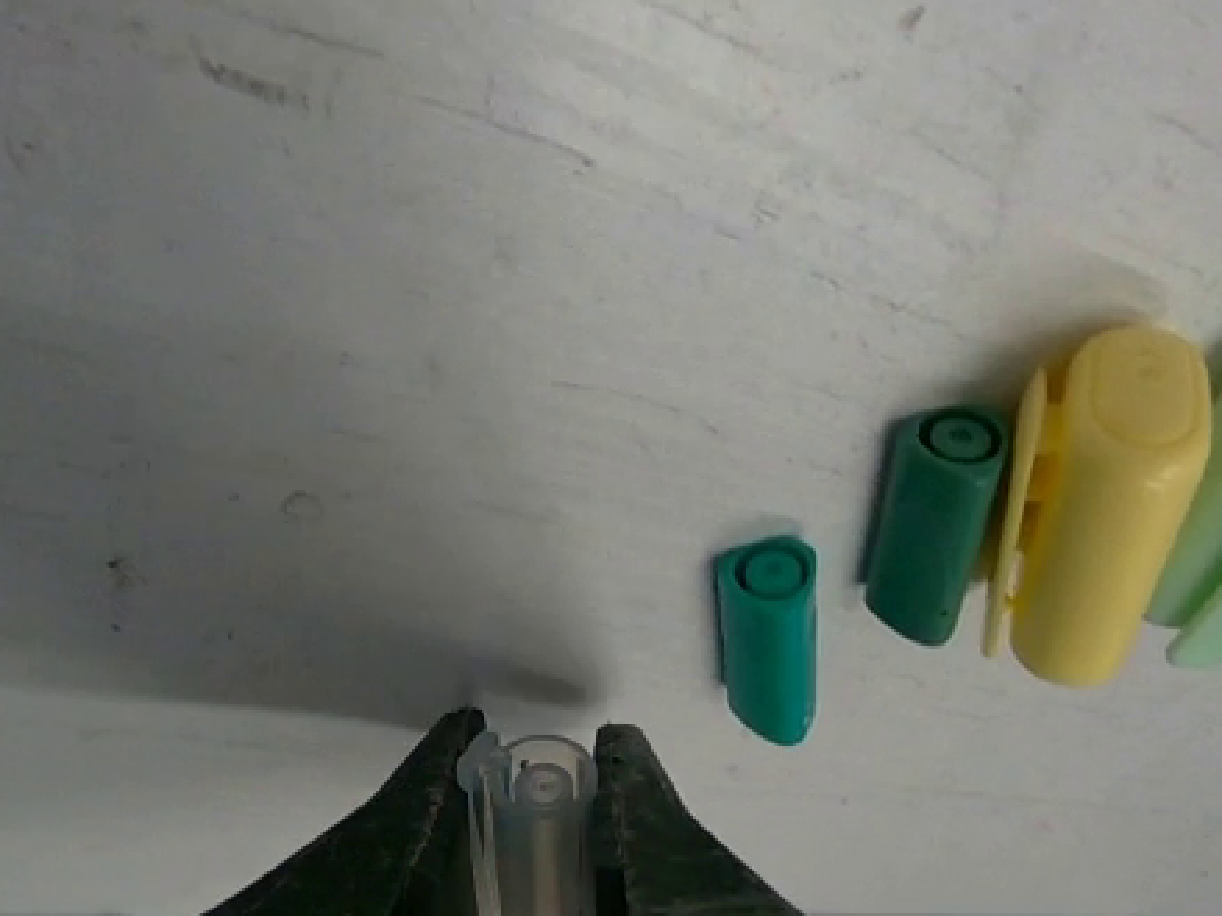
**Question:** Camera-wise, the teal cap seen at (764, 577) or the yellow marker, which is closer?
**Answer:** the yellow marker

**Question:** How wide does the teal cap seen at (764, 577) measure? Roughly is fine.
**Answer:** 0.01 meters

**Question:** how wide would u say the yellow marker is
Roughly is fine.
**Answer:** 0.02 meters

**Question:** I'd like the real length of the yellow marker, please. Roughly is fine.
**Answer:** 0.04 meters

